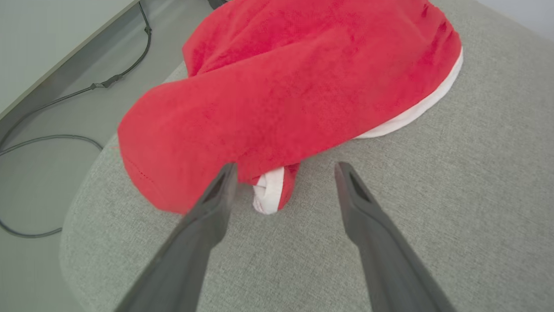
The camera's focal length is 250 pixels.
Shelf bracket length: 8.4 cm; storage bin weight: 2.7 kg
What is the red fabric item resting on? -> It is resting on a grey, textured surface with a rounded edge.
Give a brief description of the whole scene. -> A crumpled piece of red fabric with white trim lies on a grey, textured surface. Two dark gripper fingers reach in from the bottom of the view. Dark cables run across a pale area on the left.
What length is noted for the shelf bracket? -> The shelf bracket's length is noted as 8.4 cm.
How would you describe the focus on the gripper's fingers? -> Soft and blurry.
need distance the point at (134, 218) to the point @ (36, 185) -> 50.7 centimetres
